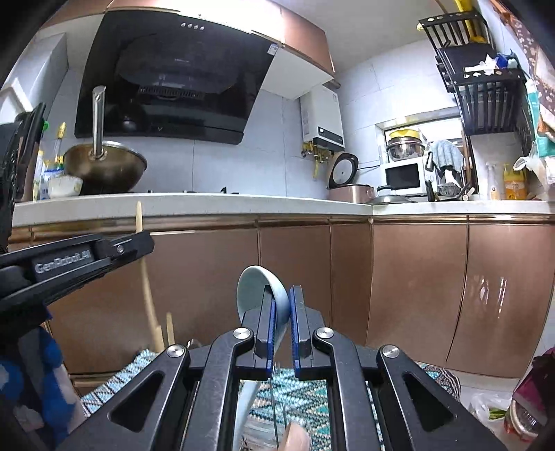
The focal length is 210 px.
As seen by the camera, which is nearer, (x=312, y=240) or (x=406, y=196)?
(x=312, y=240)

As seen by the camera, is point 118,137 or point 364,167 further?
point 364,167

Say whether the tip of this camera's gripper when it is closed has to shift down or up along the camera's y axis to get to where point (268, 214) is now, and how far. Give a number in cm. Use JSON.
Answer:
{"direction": "up", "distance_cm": 9.2}

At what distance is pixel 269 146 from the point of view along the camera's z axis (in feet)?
4.08

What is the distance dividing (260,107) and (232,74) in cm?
46.9

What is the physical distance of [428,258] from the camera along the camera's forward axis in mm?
707

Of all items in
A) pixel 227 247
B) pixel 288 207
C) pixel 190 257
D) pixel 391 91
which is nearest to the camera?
pixel 190 257

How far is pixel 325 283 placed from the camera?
28.00 inches

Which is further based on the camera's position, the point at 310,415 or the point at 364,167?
the point at 364,167

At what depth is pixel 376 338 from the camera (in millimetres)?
900

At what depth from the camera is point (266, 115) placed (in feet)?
4.05

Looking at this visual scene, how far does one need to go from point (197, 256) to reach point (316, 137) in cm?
119.9

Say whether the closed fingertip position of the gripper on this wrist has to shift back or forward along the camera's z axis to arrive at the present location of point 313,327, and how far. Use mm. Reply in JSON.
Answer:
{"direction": "back", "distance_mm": 46}

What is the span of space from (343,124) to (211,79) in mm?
1235

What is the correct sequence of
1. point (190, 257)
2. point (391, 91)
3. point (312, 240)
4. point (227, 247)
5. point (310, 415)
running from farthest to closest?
point (391, 91) > point (312, 240) > point (227, 247) > point (190, 257) > point (310, 415)

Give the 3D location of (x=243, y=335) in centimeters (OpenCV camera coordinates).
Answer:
(-1.5, 3.9, 7.5)

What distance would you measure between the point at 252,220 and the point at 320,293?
0.35m

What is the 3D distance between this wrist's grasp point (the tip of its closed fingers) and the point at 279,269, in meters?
0.46

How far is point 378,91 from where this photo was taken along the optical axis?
4.268ft

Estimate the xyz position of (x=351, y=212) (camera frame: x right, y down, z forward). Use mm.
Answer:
(268, -89, 791)

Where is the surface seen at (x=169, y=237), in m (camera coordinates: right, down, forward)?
(-0.232, 0.003, 0.399)

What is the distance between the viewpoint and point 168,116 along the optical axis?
29.73 inches

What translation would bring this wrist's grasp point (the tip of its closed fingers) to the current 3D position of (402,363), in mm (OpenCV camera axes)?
(39, 6, -76)

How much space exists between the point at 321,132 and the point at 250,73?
0.69 meters

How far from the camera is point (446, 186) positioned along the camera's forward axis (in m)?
0.96

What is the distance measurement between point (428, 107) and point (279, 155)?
1142mm

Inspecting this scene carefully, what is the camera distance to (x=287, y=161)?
4.364 ft
